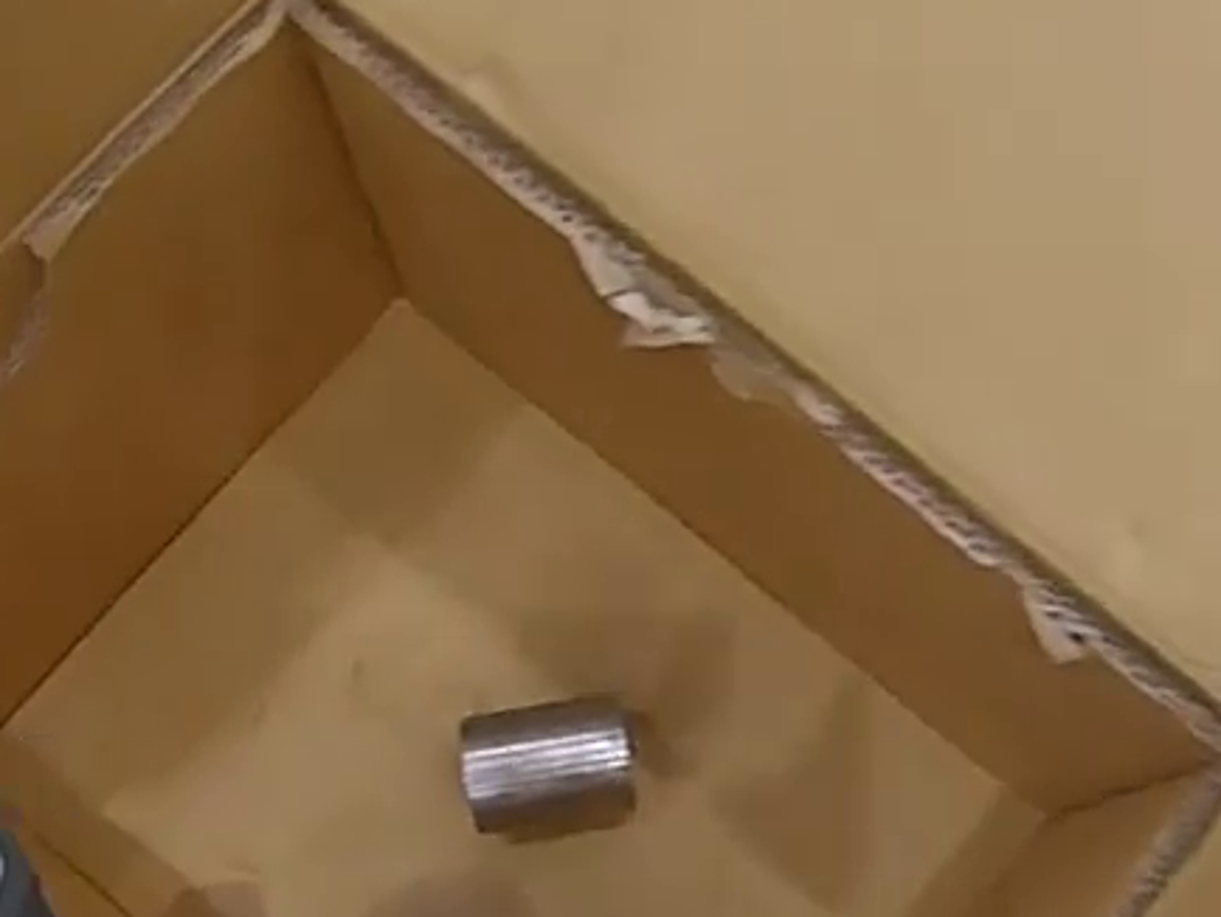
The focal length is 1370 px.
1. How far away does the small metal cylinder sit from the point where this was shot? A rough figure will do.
About 42 cm.
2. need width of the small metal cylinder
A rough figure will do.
About 6 cm.
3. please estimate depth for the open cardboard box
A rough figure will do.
About 29 cm.
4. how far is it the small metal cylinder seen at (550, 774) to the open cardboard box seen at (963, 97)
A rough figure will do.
About 23 cm.
